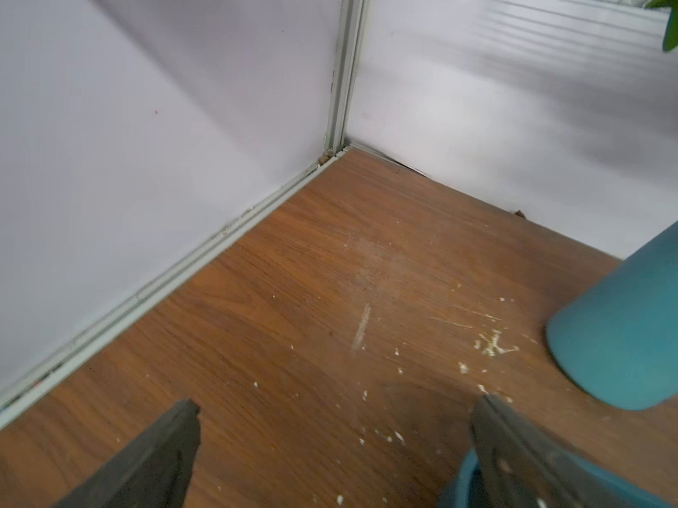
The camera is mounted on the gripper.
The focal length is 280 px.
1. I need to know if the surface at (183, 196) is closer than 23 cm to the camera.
No
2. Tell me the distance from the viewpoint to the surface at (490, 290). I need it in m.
The surface at (490, 290) sits about 0.358 m away.
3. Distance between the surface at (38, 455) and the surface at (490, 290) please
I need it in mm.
About 431 mm, straight-line.
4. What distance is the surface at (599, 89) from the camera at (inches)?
I'd say 15.0 in.
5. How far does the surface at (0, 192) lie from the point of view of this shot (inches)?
The surface at (0, 192) sits about 7.3 in away.
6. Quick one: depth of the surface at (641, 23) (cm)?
Its depth is about 34.2 cm.
